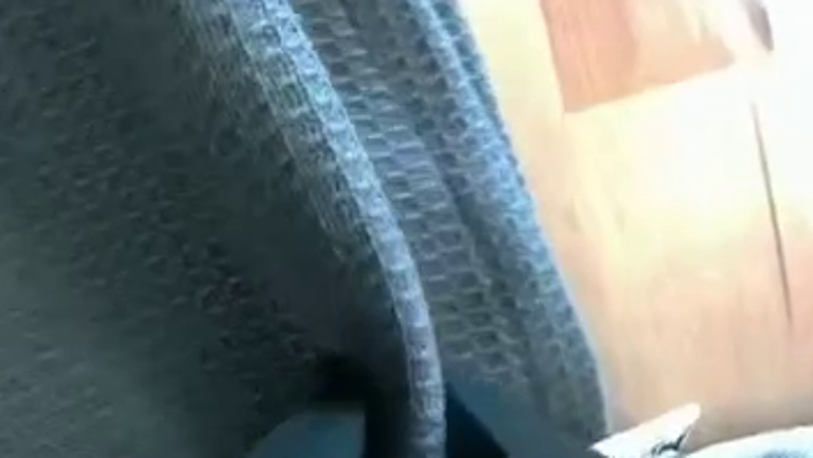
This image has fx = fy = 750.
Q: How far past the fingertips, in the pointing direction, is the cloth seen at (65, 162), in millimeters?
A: The approach-axis offset between the TCP and the cloth seen at (65, 162) is 9mm.
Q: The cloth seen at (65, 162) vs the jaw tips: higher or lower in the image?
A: The cloth seen at (65, 162) is higher in the image.
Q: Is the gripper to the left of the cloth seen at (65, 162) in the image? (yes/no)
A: no
